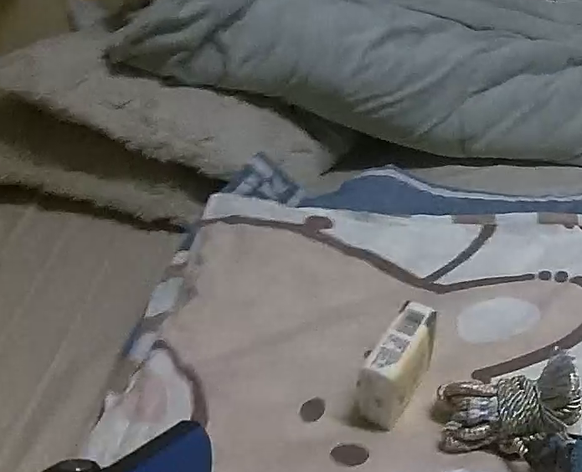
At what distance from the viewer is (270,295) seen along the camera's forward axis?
0.50m

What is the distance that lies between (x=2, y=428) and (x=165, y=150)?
0.33 metres

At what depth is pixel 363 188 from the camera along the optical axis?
60.2 centimetres

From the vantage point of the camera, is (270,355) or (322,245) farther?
(322,245)

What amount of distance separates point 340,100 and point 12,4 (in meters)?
0.62

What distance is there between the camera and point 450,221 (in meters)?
0.56

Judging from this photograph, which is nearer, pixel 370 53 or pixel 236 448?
pixel 236 448

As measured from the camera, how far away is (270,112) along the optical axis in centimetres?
69.9

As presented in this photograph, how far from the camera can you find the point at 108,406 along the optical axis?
40.3 cm

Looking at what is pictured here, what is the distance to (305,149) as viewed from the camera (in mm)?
706

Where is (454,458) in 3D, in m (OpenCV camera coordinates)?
(0.099, 0.139, 0.365)

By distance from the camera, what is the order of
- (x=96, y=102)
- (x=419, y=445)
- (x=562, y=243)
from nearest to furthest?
(x=419, y=445), (x=562, y=243), (x=96, y=102)

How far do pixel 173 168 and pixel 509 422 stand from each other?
1.451 feet

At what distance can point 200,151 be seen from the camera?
64.3 centimetres

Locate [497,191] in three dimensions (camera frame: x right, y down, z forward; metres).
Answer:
(0.225, -0.051, 0.664)

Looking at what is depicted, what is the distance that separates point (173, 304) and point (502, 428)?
0.27 m

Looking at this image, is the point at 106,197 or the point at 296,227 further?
the point at 106,197

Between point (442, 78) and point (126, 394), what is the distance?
0.49 metres

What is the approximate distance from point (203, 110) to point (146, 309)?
22.9 cm

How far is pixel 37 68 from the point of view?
646 mm

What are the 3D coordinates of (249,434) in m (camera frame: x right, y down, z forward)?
(-0.030, 0.129, 0.397)

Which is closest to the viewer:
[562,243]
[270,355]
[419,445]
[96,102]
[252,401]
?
[419,445]

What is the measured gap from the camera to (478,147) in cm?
70.5
